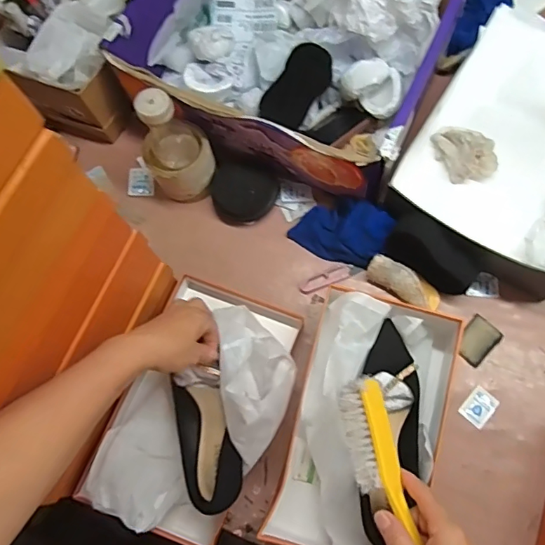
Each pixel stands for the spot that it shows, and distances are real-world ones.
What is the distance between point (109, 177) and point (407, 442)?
1.884ft

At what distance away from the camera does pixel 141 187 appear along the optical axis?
2.506 feet

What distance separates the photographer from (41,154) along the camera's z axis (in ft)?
1.228

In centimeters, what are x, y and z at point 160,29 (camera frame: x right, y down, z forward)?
(-15.5, -34.7, 72.5)

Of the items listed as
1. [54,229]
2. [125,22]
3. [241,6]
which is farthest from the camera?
[241,6]

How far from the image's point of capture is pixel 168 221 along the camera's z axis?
743mm

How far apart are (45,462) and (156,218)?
16.24 inches

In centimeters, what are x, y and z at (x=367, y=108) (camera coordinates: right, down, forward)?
(13.6, -23.1, 68.4)

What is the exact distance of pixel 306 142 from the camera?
0.618 m

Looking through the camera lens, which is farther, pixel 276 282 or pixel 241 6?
pixel 241 6

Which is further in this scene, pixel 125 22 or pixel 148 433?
pixel 125 22

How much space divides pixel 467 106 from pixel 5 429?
0.642 meters

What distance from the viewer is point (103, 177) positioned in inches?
30.93

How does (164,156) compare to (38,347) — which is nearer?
(38,347)

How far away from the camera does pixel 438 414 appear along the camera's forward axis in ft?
2.005

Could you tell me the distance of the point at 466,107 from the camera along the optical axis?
66.4 cm

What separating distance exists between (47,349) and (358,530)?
375 mm

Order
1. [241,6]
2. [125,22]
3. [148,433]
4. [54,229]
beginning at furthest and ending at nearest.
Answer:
[241,6] → [125,22] → [148,433] → [54,229]

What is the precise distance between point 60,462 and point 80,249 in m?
0.178

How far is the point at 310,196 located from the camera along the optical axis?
741 mm

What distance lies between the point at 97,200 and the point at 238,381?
0.803 ft

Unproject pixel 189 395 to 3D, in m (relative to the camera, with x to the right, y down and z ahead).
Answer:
(-0.100, 0.152, 0.635)

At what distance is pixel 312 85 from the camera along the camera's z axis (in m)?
0.698
